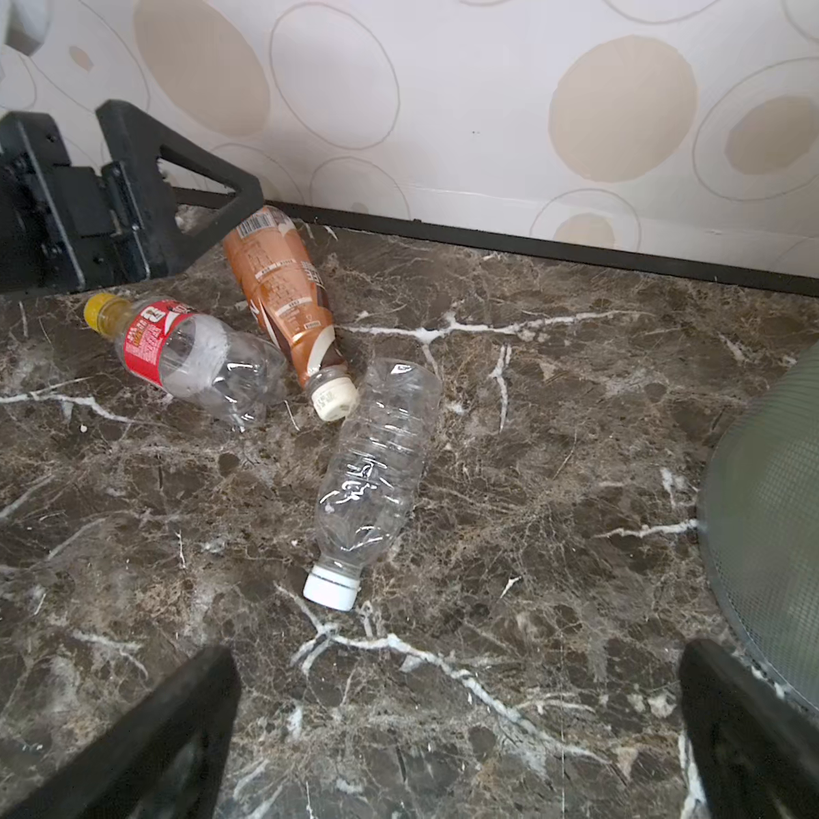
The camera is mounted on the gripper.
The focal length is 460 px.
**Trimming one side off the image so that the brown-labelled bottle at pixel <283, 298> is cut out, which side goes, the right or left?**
left

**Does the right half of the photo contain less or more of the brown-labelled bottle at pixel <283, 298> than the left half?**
less

